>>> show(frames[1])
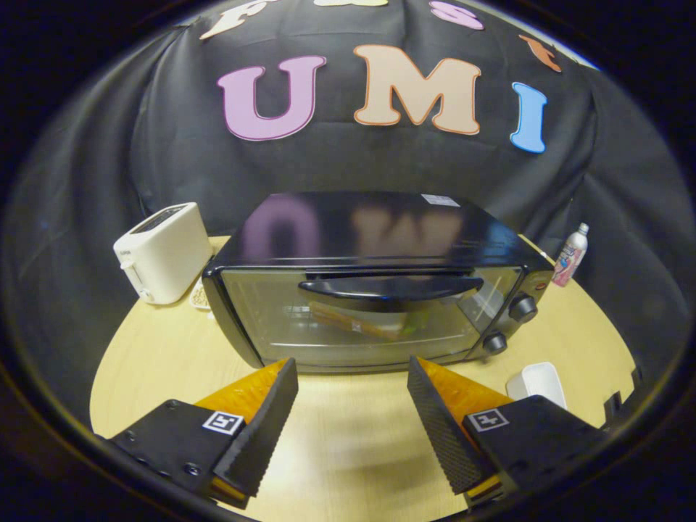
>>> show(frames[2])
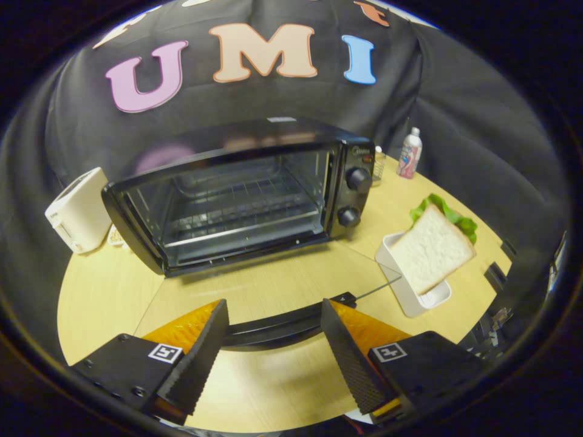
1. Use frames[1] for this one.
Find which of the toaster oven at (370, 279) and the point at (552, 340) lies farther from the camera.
The point at (552, 340) is further.
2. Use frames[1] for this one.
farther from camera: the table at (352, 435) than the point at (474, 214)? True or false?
False
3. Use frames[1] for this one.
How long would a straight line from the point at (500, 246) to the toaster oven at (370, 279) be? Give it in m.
It's about 0.147 metres.
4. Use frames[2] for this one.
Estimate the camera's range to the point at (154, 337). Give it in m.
The depth is 0.068 metres.
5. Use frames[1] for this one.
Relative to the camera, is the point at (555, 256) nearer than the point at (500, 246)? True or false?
False
